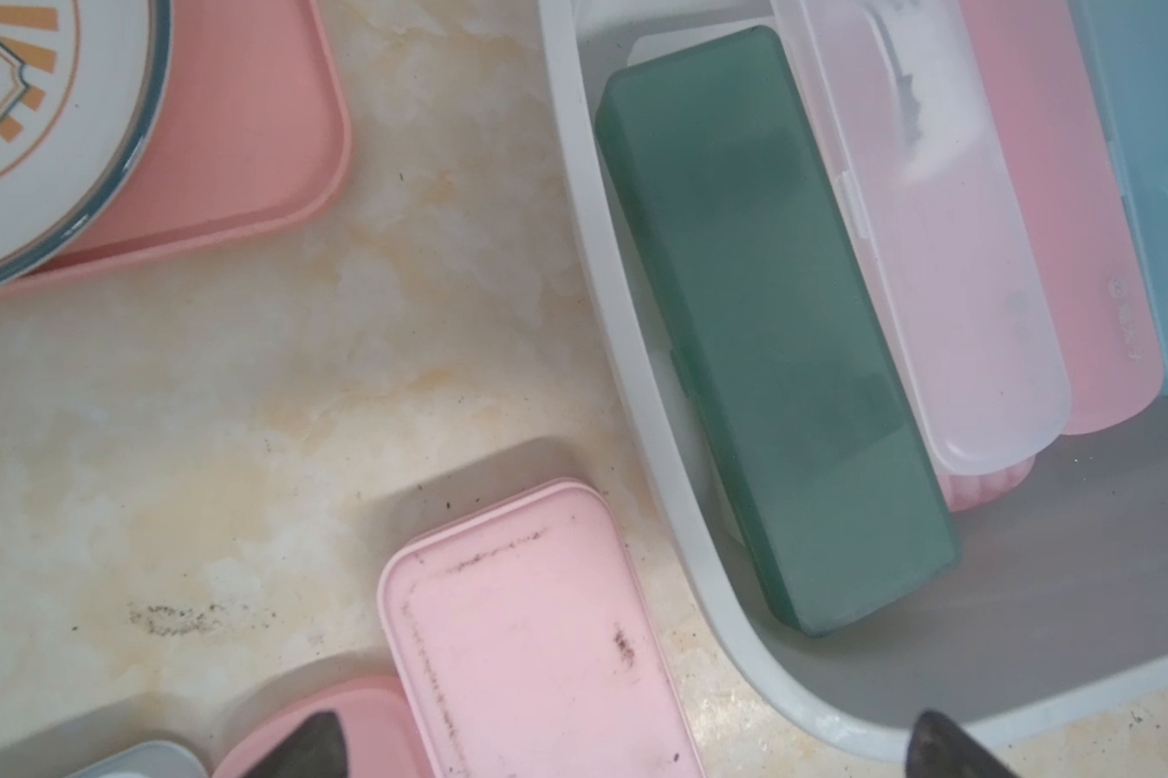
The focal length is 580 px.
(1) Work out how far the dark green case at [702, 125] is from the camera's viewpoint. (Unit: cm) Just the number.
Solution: 20.2
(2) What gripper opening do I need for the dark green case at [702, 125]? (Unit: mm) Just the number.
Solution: 72
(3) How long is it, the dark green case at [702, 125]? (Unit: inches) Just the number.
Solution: 7.6
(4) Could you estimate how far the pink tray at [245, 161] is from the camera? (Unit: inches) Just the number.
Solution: 8.9
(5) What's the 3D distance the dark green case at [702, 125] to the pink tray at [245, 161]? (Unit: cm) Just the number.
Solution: 17.5
